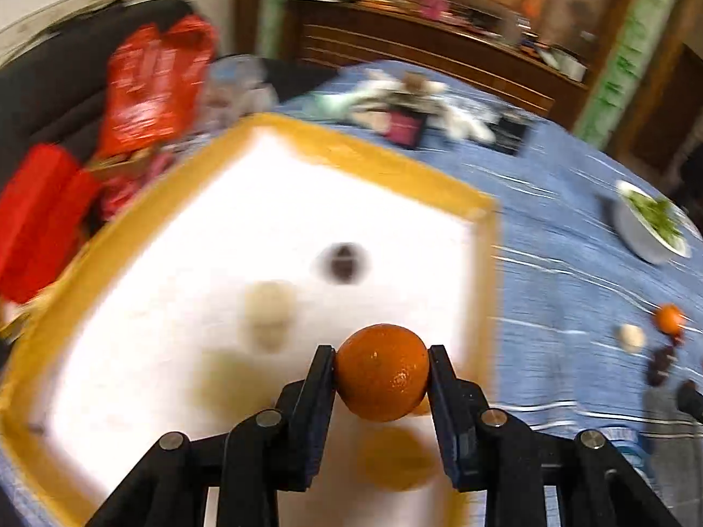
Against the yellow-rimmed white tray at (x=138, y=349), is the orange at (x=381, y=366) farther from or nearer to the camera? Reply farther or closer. closer
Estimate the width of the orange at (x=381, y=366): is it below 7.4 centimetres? yes
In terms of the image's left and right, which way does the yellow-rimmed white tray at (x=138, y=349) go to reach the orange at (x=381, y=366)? right
